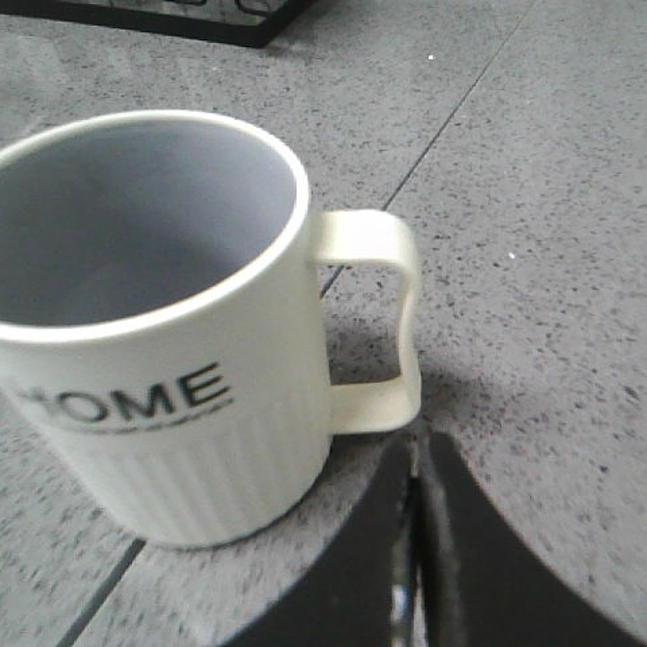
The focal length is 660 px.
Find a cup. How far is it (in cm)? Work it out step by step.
Position in the image: (155, 241)
Endpoints: (203, 113), (203, 545)
Size in pixels = 545 − 113 = 432 px
Real size ≈ 11.6 cm
Distance = focal length × real size ÷ size in pixels = 660 × 11.6 ÷ 432 = 17.7 cm
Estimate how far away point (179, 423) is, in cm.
14.5
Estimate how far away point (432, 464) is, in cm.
10.1
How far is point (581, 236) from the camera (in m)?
0.287
